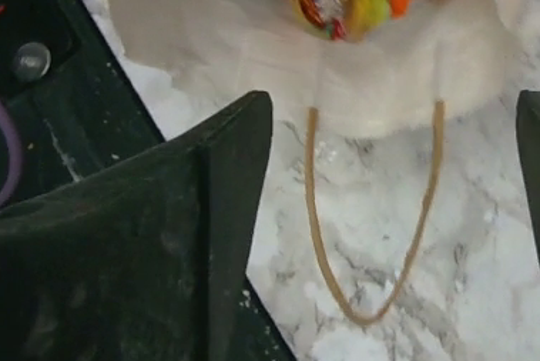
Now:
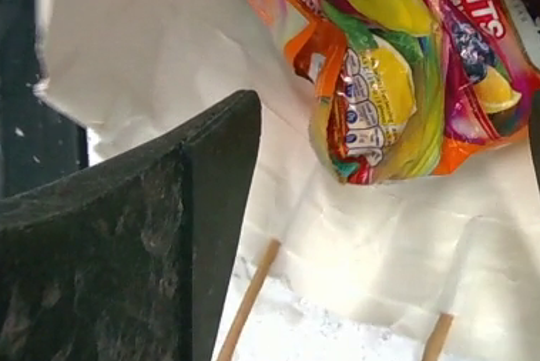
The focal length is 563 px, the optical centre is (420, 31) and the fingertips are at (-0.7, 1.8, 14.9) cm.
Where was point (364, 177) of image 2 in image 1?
[340, 32]
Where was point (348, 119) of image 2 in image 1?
[313, 0]
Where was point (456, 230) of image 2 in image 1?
[430, 55]
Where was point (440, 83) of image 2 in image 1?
out of view
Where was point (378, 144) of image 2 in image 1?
[338, 6]
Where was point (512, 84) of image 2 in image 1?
out of view
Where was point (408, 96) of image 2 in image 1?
out of view
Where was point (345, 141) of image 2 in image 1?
[318, 14]
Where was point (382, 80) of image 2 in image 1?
out of view
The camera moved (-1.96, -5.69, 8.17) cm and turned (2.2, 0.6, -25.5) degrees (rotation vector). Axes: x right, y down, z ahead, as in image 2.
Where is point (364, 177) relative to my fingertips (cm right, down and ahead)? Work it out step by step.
In image 1: (340, 32)
Lens distortion: small
Without the rotation = (340, 32) rotated by (-2.2, -0.6, 25.5) degrees = (337, 17)
Shift in y = 17 − 177 = -160 px
Pixels from centre = 17 − 31 = -14 px
Depth = (focal length × move down − pixels from centre × move ahead) ÷ shift = (563 × (-5.69) − (-14) × 8.17) ÷ (-160) = (-3203.47 − (-114.38)) ÷ (-160) = -3089.09 ÷ (-160) = 19.3 cm
Right of the camera = (x − centre x) × depth ÷ focal length = (364 − 420) × 19.3 ÷ 563 = -1.9 cm
Down from the camera = (y − centre y) × depth ÷ focal length = (177 − 31) × 19.3 ÷ 563 = 5.0 cm
Offset = (right, down, depth) − fingertips = (-1.9, 5.0, 19.3) − (-0.7, 1.8, 14.9) = (-1.2, 3.2, 4.4) cm
Between the fingers? no
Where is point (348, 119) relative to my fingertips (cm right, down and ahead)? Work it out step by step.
In image 1: (313, 0)
Lens distortion: small
Without the rotation = (313, 0) rotated by (-2.2, -0.6, 25.5) degrees = (326, -23)
Shift in y = -23 − 119 = -142 px
Pixels from centre = -23 − 31 = -54 px
Depth = (focal length × move down − pixels from centre × move ahead) ÷ shift = (563 × (-5.69) − (-54) × 8.17) ÷ (-142) = (-3203.47 − (-441.18)) ÷ (-142) = -2762.29 ÷ (-142) = 19.5 cm
Right of the camera = (x − centre x) × depth ÷ focal length = (348 − 420) × 19.5 ÷ 563 = -2.5 cm
Down from the camera = (y − centre y) × depth ÷ focal length = (119 − 31) × 19.5 ÷ 563 = 3.0 cm
Offset = (right, down, depth) − fingertips = (-2.5, 3.0, 19.5) − (-0.7, 1.8, 14.9) = (-1.8, 1.2, 4.6) cm
Between the fingers? no
